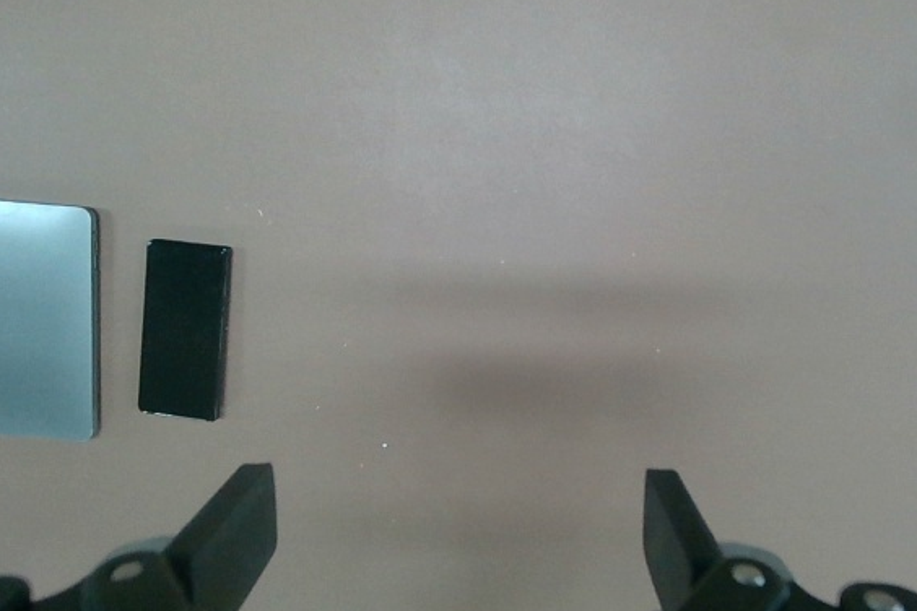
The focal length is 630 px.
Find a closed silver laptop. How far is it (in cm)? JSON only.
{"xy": [34, 317], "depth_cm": 55.0}
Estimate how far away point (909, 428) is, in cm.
55.5
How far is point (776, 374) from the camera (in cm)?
55.2
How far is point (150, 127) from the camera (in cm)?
53.7
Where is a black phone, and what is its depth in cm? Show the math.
Location: (186, 329)
Edges: (179, 416), (190, 243)
Apparent size = √((190 - 179)² + (416 - 243)²) = 173 px
True size ≈ 15.7 cm
Depth = focal length · true size / apparent size = 630 · 15.7 / 173 = 57.2 cm
